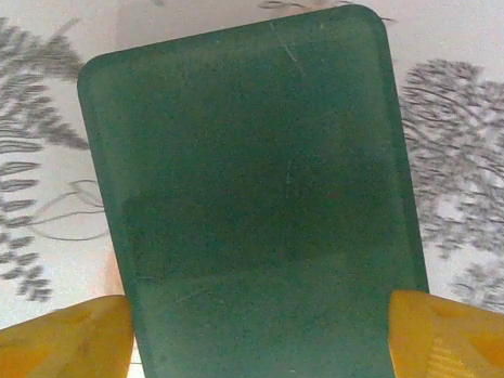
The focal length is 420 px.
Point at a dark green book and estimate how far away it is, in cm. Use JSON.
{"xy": [257, 221], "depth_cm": 9.9}
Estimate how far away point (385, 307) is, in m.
0.102
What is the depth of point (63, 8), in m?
0.112
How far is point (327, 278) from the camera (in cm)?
10.1
